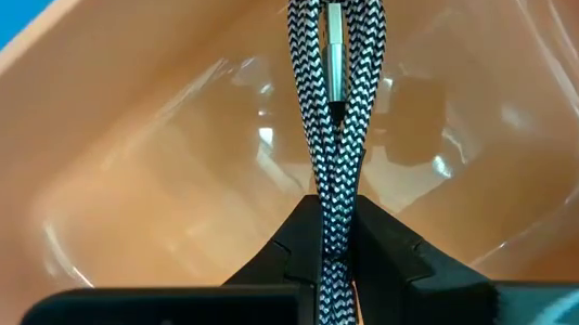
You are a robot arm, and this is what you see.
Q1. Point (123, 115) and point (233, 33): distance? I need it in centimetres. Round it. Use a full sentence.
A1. A string stretched from point (123, 115) to point (233, 33) would measure 5cm.

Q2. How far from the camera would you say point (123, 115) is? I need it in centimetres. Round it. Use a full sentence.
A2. The depth of point (123, 115) is 14cm.

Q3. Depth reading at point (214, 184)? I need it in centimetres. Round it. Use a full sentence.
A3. In camera coordinates, point (214, 184) has a depth of 15cm.

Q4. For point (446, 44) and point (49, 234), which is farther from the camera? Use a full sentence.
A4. Depth comparison of point (446, 44) and point (49, 234): the farther is point (49, 234).

